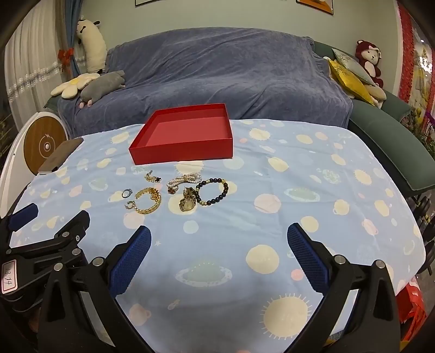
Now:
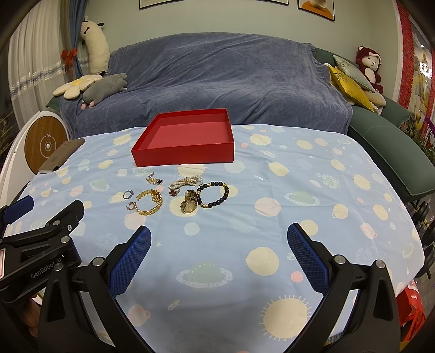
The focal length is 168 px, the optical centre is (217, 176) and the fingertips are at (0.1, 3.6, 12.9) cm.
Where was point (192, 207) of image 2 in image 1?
[191, 205]
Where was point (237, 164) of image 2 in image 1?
[236, 160]
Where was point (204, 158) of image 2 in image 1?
[202, 155]
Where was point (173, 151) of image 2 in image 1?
[171, 148]
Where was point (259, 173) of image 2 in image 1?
[258, 169]
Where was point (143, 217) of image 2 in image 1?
[142, 216]
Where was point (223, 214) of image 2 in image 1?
[222, 212]
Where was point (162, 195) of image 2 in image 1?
[160, 193]
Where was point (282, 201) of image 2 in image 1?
[282, 197]
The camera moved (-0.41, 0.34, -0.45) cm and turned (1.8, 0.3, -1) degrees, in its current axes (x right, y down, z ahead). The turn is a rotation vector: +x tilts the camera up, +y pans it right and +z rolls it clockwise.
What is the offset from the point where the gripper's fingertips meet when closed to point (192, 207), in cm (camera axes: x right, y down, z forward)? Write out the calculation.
In image 1: (191, 205)
Lens distortion: small
Corrected for the turn = (191, 205) rotated by (-1.8, -0.3, 1) degrees = (189, 210)
Shift in x = 189 - 192 = -3 px, too small to triangulate
Depth by eye ≈ 28.8 cm
Right of the camera ≈ -4.5 cm
Down from the camera ≈ 5.5 cm
Offset = (right, down, depth) - fingertips = (-4.5, 5.5, 28.8) - (0.1, 3.6, 12.9) = (-4.6, 1.9, 15.9) cm
Is that point where the fingertips would close? no
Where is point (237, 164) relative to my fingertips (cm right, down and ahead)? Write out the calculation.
In image 1: (236, 160)
Lens distortion: small
Corrected for the turn = (236, 160) rotated by (-1.8, -0.3, 1) degrees = (235, 166)
Shift in x = 235 - 237 = -2 px, too small to triangulate
Depth by eye ≈ 38.1 cm
Right of the camera = (x - centre x) × depth / focal length = (237 - 217) × 38.1 / 168 = 4.5 cm
Down from the camera = (y - centre y) × depth / focal length = (164 - 176) × 38.1 / 168 = -2.7 cm
Offset = (right, down, depth) - fingertips = (4.5, -2.7, 38.1) - (0.1, 3.6, 12.9) = (4.4, -6.3, 25.2) cm
Is that point where the fingertips would close? no
